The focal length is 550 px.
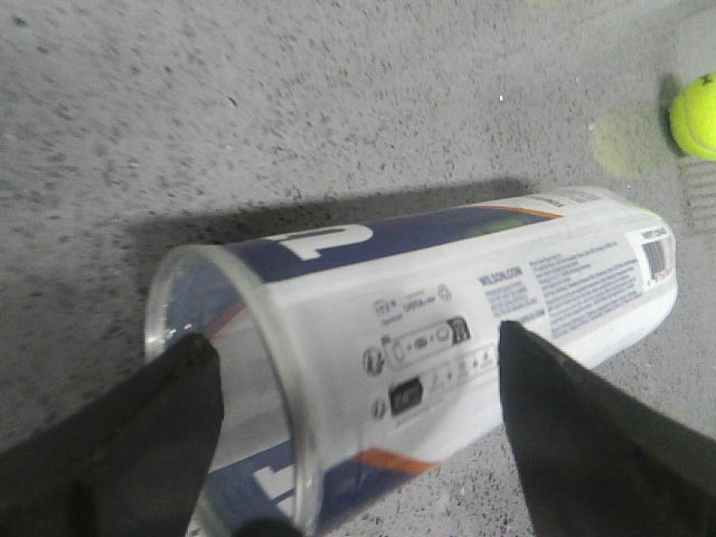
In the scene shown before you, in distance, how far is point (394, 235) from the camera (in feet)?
0.490

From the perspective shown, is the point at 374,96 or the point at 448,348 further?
the point at 374,96

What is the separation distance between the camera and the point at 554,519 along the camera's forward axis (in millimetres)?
91

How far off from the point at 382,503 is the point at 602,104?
0.925ft

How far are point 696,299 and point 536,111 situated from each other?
0.224 m

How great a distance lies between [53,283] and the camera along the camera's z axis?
147mm

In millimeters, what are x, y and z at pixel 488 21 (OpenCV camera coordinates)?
(67, -116, 288)

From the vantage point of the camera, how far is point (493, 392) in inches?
5.69

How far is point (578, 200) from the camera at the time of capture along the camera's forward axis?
0.717 feet

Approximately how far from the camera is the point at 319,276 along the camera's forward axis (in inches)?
4.87

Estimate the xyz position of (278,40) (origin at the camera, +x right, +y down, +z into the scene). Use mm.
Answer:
(-30, -74, 202)

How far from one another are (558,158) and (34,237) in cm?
26.7

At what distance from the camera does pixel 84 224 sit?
0.153m

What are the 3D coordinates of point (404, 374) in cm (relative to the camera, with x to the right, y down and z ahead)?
(1.0, 3.0, 12.5)

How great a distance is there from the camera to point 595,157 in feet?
1.127

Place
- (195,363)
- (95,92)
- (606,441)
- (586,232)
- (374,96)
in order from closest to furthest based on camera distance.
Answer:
(606,441)
(195,363)
(95,92)
(586,232)
(374,96)

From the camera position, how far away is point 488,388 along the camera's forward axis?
0.143 m

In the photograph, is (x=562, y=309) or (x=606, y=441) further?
(x=562, y=309)

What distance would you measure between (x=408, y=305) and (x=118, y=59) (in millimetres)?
113

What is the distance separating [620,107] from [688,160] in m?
0.109

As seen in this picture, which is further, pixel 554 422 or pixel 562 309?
pixel 562 309

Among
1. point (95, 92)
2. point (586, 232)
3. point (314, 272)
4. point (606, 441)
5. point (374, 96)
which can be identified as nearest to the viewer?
point (606, 441)

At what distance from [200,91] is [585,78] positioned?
0.857ft
